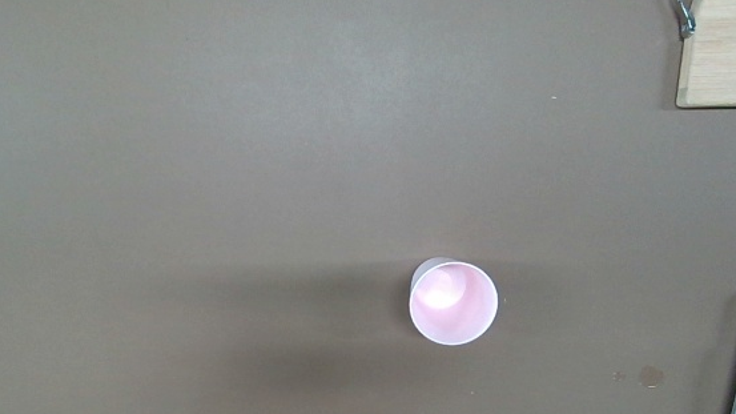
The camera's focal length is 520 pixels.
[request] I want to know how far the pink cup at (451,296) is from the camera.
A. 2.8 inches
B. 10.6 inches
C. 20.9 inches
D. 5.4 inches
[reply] C. 20.9 inches
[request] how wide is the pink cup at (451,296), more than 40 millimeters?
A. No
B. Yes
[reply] B. Yes
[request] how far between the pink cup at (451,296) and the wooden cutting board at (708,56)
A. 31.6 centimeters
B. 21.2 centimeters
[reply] A. 31.6 centimeters
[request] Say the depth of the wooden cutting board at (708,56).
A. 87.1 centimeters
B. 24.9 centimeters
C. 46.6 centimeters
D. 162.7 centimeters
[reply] C. 46.6 centimeters
